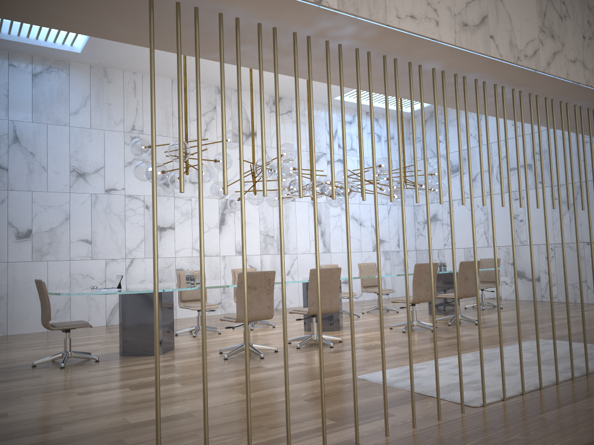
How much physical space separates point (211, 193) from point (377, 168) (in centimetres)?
267

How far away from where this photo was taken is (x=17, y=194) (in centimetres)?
903

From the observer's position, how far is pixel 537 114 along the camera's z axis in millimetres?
4415

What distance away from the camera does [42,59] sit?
9433 millimetres

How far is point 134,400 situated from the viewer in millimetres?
4262

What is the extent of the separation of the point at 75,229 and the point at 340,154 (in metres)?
6.63

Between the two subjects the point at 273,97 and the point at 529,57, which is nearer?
the point at 529,57

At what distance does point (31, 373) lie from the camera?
217 inches

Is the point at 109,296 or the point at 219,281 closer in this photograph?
the point at 219,281

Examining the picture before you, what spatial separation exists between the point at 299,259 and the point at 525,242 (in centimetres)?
517

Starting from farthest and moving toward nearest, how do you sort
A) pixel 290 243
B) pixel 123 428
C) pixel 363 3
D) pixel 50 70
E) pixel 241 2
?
1. pixel 290 243
2. pixel 50 70
3. pixel 123 428
4. pixel 363 3
5. pixel 241 2

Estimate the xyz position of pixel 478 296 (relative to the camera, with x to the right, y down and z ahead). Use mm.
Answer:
(1333, 542, 3770)

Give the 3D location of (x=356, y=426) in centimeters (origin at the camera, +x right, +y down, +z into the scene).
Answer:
(35, 121, 305)

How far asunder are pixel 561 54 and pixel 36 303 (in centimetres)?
878

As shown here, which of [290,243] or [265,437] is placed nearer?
[265,437]

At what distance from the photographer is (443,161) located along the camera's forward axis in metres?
13.6

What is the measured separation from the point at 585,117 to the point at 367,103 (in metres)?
8.04

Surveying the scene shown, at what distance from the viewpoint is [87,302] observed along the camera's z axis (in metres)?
9.53

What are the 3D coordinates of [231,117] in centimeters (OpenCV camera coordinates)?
(-146, -235, 1153)

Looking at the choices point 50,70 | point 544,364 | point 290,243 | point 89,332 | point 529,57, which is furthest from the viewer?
point 290,243

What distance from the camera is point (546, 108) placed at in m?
4.50

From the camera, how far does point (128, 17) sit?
2.88m

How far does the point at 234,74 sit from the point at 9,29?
4.08 m
